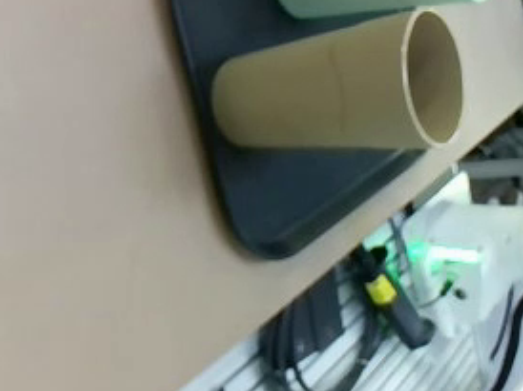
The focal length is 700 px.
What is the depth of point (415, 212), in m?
1.04
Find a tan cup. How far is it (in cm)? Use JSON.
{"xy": [378, 82], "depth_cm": 39.2}
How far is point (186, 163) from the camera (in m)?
0.46
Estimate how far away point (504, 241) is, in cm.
98.2
